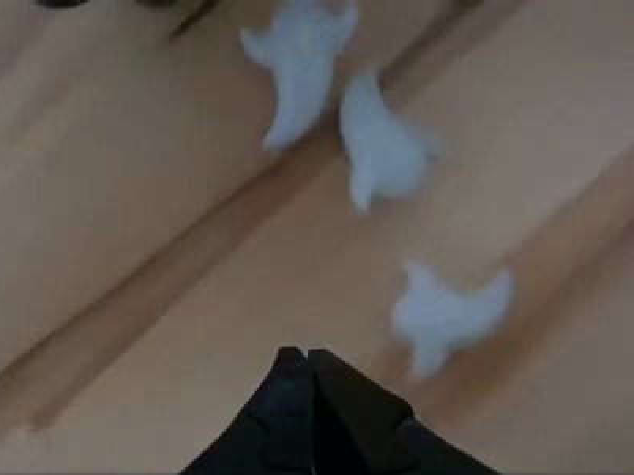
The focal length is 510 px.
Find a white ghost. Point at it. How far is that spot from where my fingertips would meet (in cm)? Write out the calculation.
Where the fingertips would meet: at (320, 378), depth ≈ 11.0 cm
White ghost: at (443, 317), depth ≈ 12.7 cm
Forward = object depth − fingertip depth = 12.7 − 11.0 = 1.7 cm
Right of the fingertips ≈ 3.2 cm
Down from the fingertips ≈ -1.2 cm
Total distance = √(forward² + right² + down²) = √(1.7² + 3.2² + (-1.2)²) = 3.8 cm
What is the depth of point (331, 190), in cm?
12.3
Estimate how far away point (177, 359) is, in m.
0.13
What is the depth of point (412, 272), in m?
0.13
